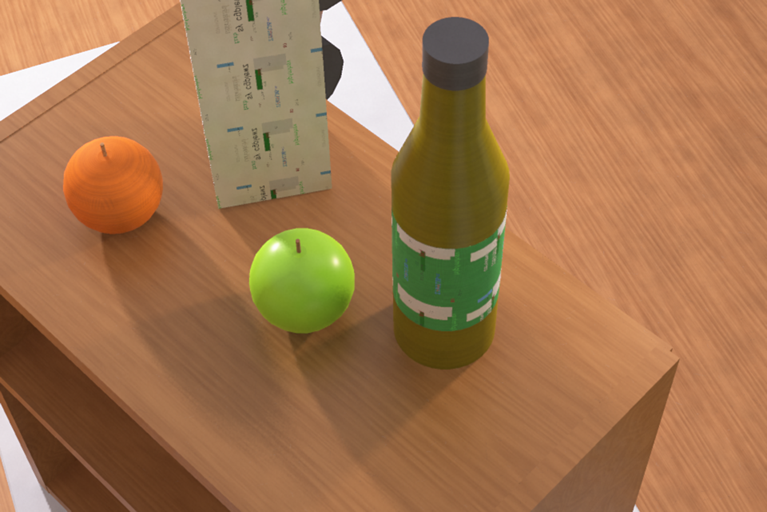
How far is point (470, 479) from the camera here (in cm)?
72.2

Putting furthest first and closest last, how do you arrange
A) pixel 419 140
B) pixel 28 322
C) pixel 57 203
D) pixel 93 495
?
pixel 93 495 → pixel 28 322 → pixel 57 203 → pixel 419 140

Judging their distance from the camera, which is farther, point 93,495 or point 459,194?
point 93,495

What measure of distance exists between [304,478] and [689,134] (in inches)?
70.89

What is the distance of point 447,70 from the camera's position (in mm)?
592

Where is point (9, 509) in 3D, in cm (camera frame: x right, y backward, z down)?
(-55.5, -196.7, 37.5)

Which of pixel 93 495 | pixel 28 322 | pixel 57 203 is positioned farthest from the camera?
pixel 93 495

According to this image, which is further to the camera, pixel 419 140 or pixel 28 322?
pixel 28 322

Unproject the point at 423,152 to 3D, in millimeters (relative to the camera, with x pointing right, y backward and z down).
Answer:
(19, -638, -50)

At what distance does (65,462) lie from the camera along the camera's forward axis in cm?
116.1

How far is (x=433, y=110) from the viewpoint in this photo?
0.617 meters

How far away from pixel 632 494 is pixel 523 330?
18.1cm

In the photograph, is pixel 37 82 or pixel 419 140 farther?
pixel 37 82

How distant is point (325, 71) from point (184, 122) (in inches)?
16.55

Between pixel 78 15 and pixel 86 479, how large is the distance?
1.619m

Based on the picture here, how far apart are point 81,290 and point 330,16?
0.793m

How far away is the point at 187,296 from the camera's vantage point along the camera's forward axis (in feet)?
2.615

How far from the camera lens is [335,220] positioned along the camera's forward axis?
0.830m

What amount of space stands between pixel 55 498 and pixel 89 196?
0.463m

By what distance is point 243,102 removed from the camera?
76.6cm

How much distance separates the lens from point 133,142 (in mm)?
809

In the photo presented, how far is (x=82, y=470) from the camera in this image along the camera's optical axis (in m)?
1.166

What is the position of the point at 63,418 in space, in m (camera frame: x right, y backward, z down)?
(-0.234, -0.973, 0.119)
